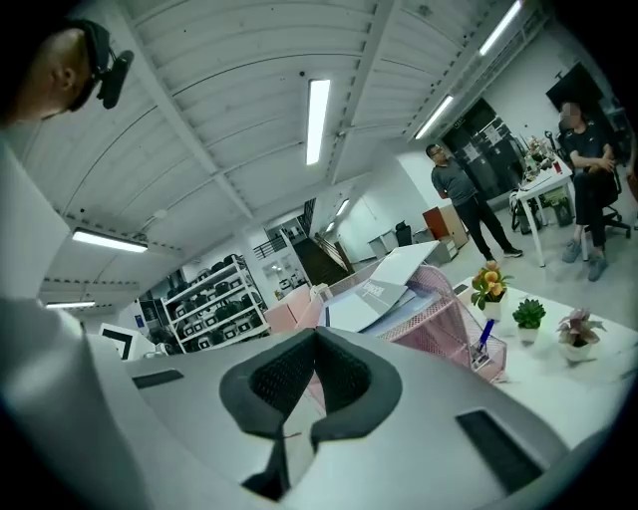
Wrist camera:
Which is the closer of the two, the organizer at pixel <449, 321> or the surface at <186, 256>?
The organizer at pixel <449, 321>.
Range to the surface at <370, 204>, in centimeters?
412.3cm.
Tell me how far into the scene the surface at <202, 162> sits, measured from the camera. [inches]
51.2in.
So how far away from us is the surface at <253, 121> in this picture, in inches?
51.9in.
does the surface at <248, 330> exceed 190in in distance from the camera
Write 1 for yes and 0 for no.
0
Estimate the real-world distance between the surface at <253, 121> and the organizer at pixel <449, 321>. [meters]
2.183m.
